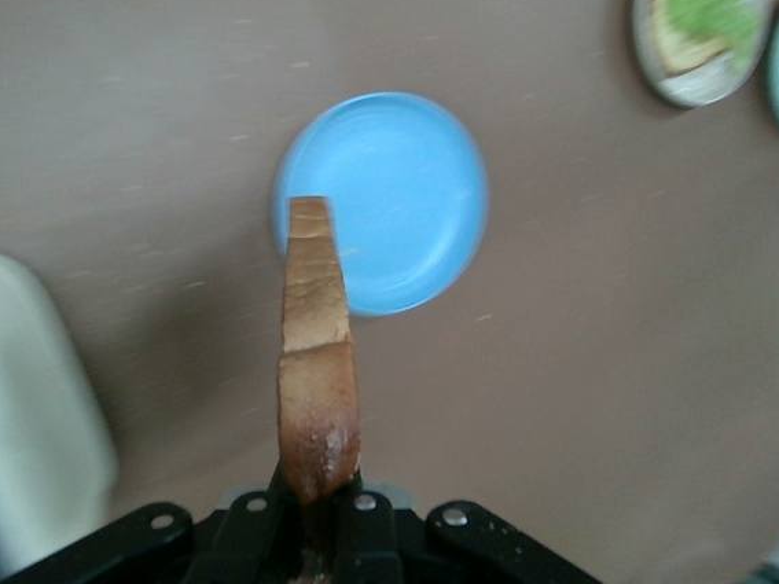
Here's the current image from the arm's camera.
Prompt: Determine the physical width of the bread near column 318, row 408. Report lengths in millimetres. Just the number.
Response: 17

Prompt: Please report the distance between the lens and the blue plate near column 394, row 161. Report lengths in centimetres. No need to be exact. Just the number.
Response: 49

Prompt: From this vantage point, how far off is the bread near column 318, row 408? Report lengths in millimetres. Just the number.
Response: 123

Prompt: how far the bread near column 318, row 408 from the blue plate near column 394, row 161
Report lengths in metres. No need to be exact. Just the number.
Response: 0.39

